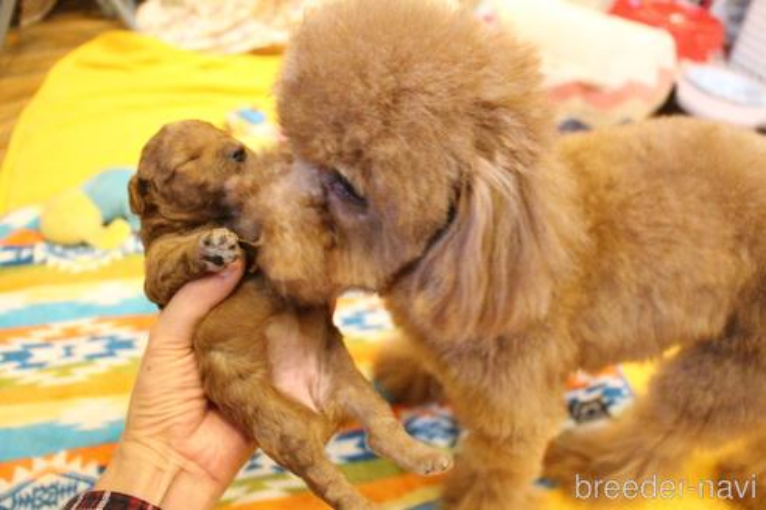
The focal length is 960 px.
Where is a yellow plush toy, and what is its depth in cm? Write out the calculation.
Location: (92, 213)
Edge pixels: (41, 232), (126, 198)
Size in the image = √((126 − 41)² + (232 − 198)²) = 92 px
Physical size ≈ 7.5 cm
Distance = focal length × physical size ÷ size in the image = 960 × 7.5 ÷ 92 = 78.3 cm
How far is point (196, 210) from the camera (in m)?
0.512
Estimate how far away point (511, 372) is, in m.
0.539
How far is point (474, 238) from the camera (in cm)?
46.5
